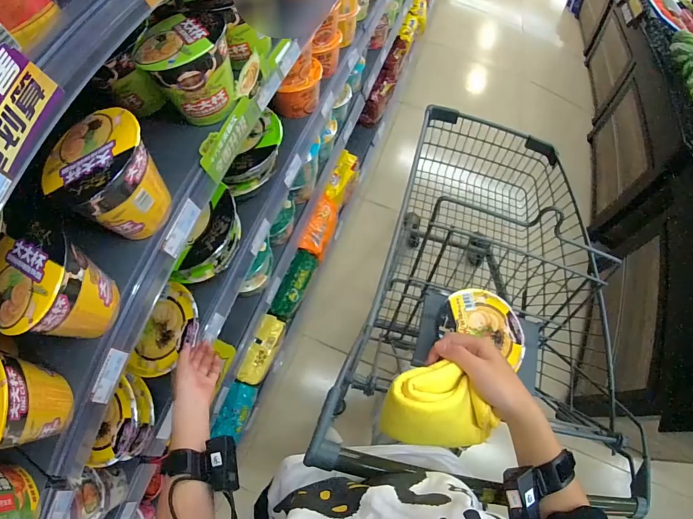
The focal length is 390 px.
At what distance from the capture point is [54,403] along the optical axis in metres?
0.308

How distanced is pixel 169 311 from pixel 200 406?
0.641 feet

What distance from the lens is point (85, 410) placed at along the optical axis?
356 mm

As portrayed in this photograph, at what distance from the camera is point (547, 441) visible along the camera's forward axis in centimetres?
33.1

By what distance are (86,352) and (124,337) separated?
53 mm

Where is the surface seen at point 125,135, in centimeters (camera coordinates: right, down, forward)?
(-20.8, -12.9, 31.8)

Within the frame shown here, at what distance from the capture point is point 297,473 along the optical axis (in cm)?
46.6

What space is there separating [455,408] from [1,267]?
48.1 centimetres

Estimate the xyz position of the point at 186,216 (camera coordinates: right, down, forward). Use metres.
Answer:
(-0.202, -0.058, 0.462)

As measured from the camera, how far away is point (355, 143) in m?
1.410

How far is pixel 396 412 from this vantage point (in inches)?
13.63

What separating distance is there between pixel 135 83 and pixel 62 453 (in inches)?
19.64

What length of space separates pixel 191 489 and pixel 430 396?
0.966 feet

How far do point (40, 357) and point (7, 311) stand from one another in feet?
0.562

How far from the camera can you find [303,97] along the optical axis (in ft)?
2.578

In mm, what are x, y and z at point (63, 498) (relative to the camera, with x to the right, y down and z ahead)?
(-352, 308, 323)

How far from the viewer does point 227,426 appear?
0.983 metres

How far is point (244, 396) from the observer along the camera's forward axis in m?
1.011
